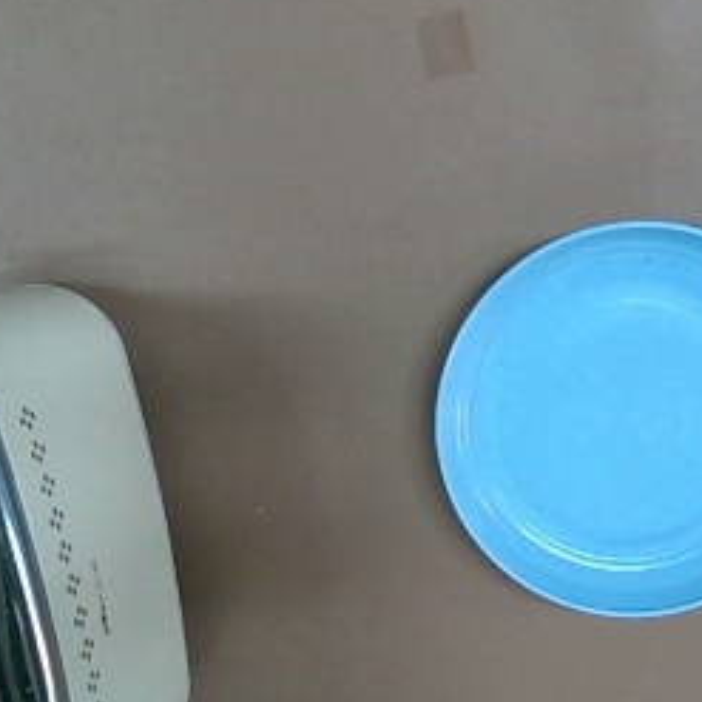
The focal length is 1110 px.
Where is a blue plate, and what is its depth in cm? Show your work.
Position in the image: (638, 393)
Edges: (638, 223), (638, 615)
Span in pixels = 615 - 223 = 392 px
Physical span: about 19.8 cm
Distance from the camera = focal length * physical span / span in pixels = 1110 * 19.8 / 392 = 56.1 cm
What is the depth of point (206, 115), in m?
0.53
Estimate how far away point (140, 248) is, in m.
0.54
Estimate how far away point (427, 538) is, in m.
0.57
